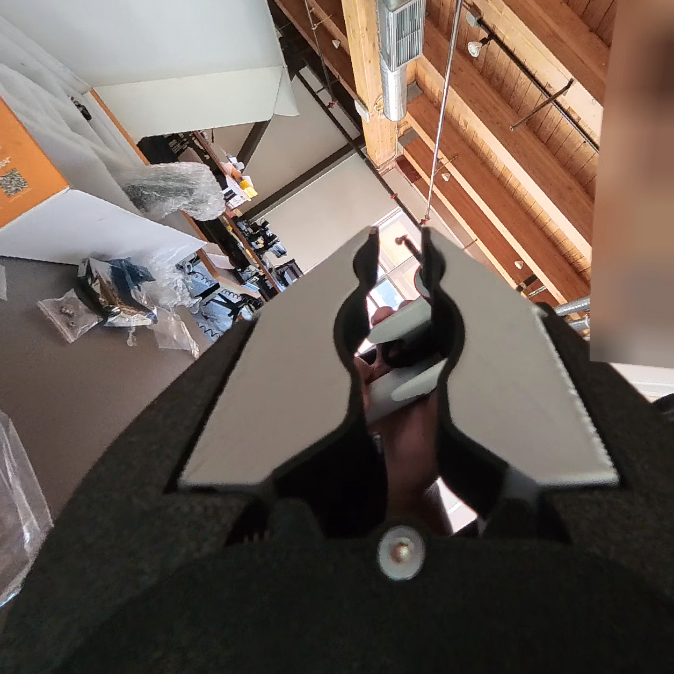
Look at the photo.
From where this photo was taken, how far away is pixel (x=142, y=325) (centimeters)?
Its depth is about 51.7 cm.
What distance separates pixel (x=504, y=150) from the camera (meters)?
Somewhere near 3.428 m.
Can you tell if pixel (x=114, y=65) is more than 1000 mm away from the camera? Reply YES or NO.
NO
